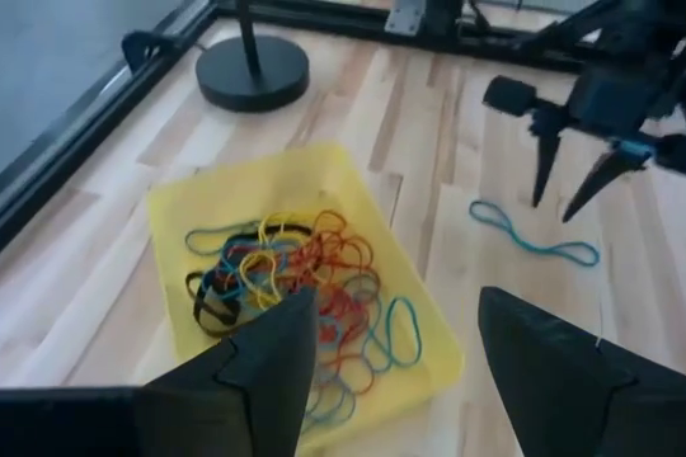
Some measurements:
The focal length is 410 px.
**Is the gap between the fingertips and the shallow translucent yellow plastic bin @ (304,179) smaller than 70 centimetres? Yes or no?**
yes

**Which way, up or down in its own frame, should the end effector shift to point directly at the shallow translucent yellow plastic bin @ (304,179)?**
down

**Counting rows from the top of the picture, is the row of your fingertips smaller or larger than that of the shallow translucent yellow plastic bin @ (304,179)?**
larger

